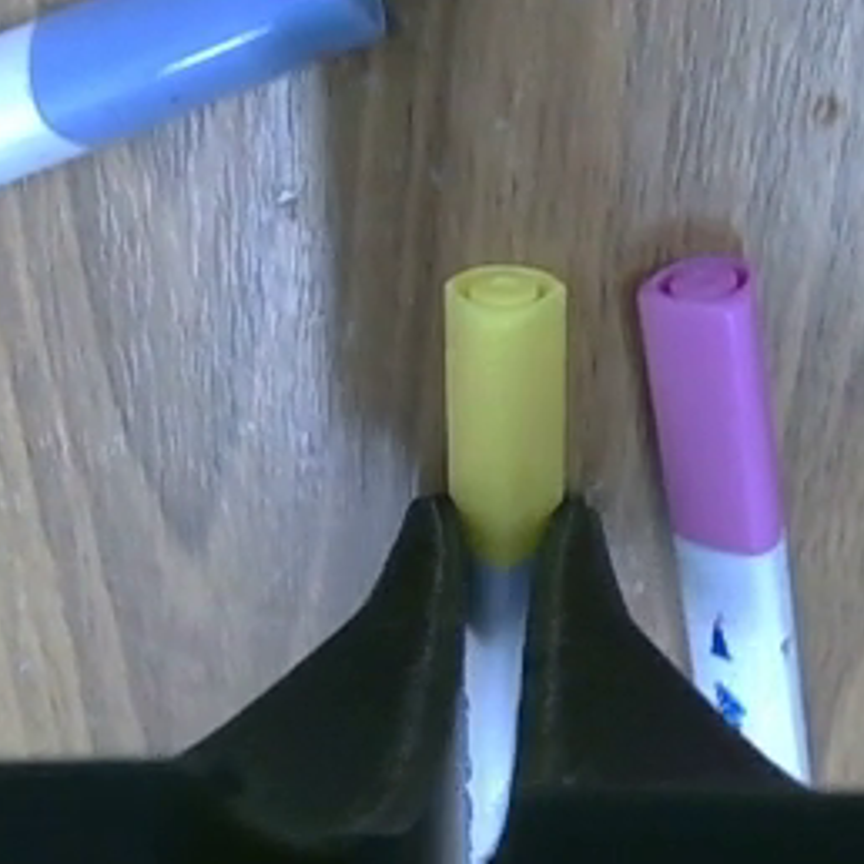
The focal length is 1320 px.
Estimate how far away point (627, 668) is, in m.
0.095
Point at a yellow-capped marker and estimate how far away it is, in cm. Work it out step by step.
Position in the image: (507, 309)
Edge pixels: (447, 416), (564, 416)
Apparent size = 564 - 447 = 117 px
True size: about 1.2 cm
Distance = focal length * true size / apparent size = 1320 * 1.2 / 117 = 13.5 cm
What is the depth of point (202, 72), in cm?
11.6
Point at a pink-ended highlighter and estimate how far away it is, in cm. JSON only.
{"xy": [691, 303], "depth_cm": 12.7}
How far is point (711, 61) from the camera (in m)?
0.126
